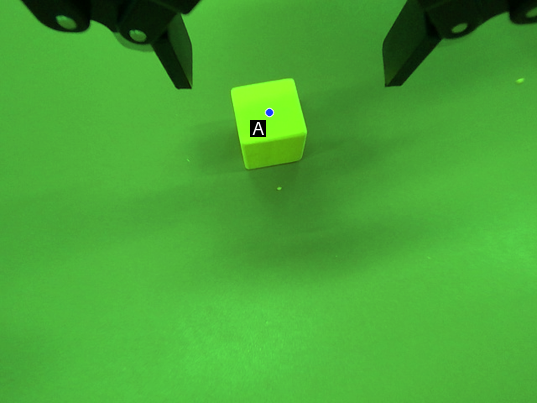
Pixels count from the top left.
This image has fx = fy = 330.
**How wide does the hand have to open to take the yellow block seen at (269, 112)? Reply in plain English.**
The breadth of the yellow block seen at (269, 112) is about 4.9 cm.

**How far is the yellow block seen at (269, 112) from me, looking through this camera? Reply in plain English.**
The scene depth at the yellow block seen at (269, 112) is 23.6 cm.

